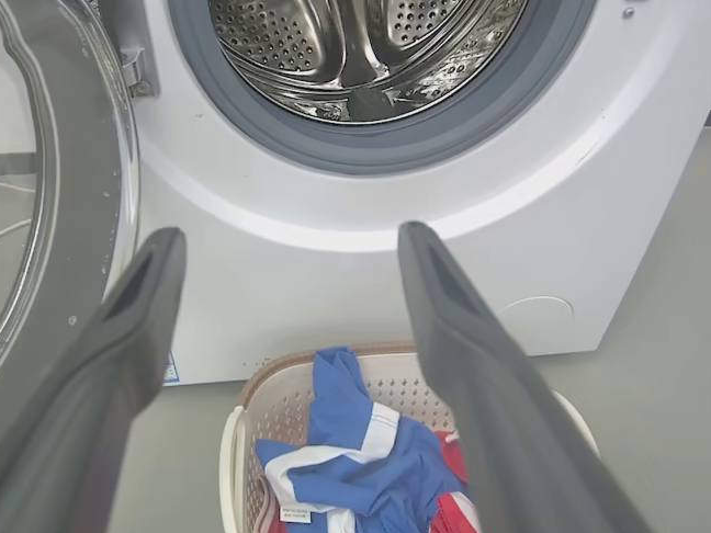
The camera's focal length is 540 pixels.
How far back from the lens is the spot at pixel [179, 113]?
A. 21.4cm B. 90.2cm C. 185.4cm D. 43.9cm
D
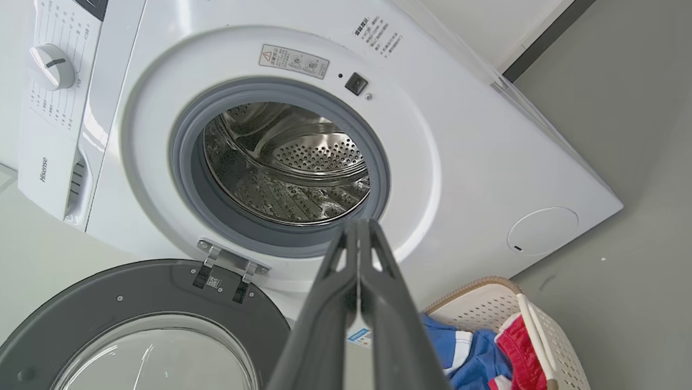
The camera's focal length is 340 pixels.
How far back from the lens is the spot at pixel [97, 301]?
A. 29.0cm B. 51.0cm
B
